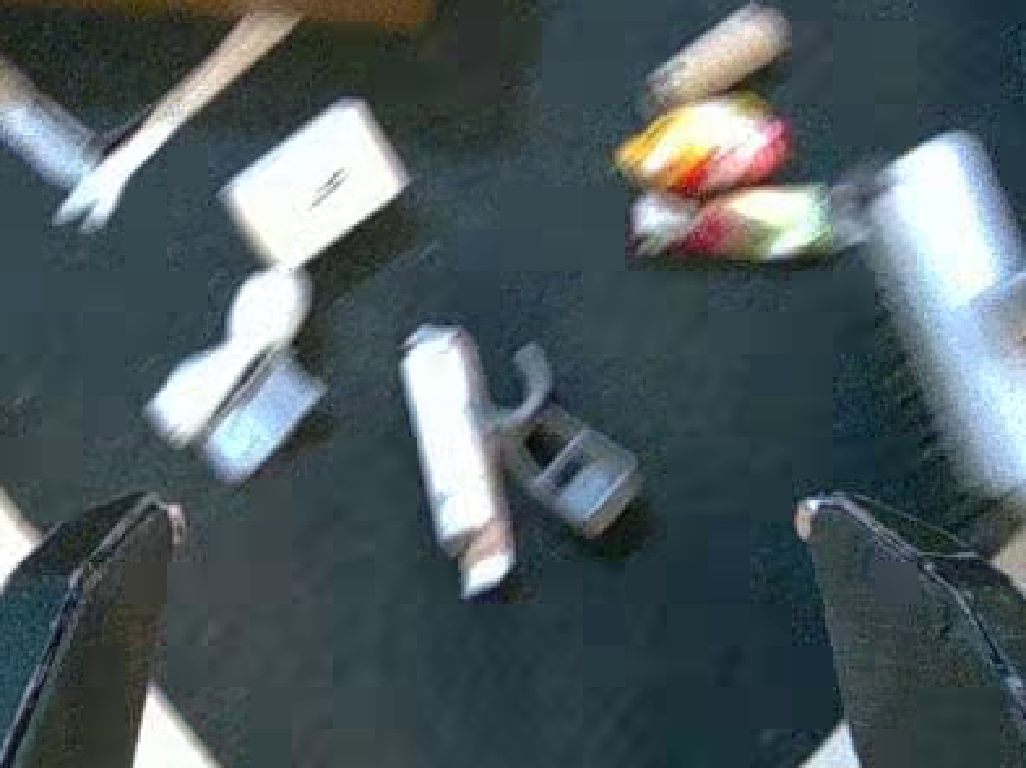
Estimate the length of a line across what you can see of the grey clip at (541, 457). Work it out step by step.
Actual size ≈ 5.7 cm
Edge pixels: (516, 480), (582, 422)
Size in the image = √((582 − 516)² + (480 − 422)²) = 88 px
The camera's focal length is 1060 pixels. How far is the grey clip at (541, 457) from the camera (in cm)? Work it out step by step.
Distance = focal length × actual size / size in the image = 1060 × 5.7 / 88 = 68.7 cm
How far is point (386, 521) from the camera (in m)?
0.700
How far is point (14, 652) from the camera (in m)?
0.078
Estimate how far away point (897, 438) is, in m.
0.676
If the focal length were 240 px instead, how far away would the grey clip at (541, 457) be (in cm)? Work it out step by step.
Distance = focal length × actual size / size in the image = 240 × 5.7 / 88 = 15.5 cm
